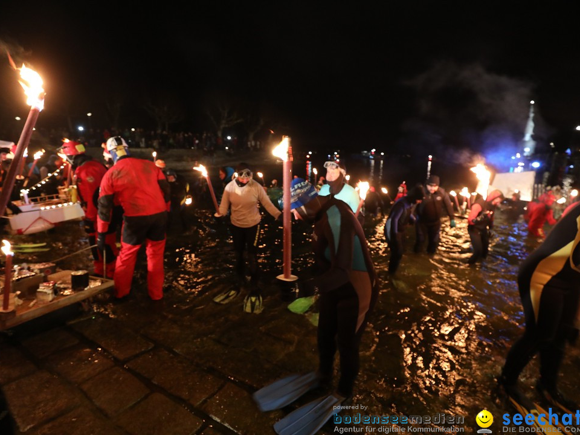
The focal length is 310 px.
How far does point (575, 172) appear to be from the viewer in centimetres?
3196

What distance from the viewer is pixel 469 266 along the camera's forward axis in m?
7.08

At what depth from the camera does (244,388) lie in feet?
10.3

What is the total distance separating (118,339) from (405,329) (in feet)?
12.5

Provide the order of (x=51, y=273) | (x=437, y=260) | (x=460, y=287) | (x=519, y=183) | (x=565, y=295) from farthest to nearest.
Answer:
1. (x=519, y=183)
2. (x=437, y=260)
3. (x=460, y=287)
4. (x=51, y=273)
5. (x=565, y=295)

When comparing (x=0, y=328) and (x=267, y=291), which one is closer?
(x=0, y=328)

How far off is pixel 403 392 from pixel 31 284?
4.78m

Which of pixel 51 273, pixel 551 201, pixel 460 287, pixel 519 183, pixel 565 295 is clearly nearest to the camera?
pixel 565 295

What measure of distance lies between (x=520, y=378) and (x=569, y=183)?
32193 mm

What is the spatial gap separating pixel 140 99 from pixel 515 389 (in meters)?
48.1

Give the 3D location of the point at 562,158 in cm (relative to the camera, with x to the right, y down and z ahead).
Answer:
(2988, -646, 3387)

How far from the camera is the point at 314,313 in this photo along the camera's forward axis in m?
4.68

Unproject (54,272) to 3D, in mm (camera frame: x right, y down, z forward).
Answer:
(-3841, 903, 5040)

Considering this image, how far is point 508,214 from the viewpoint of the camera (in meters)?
13.2

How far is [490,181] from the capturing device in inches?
293

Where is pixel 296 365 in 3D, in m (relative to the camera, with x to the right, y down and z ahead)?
(0.07, 1.68, 3.51)

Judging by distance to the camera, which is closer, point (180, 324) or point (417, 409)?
point (417, 409)

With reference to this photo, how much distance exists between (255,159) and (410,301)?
143 ft

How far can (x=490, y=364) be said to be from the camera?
3.67m

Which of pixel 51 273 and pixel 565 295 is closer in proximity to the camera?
pixel 565 295

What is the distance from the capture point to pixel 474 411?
297 cm

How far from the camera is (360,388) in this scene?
3197mm

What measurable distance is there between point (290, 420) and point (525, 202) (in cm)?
1565
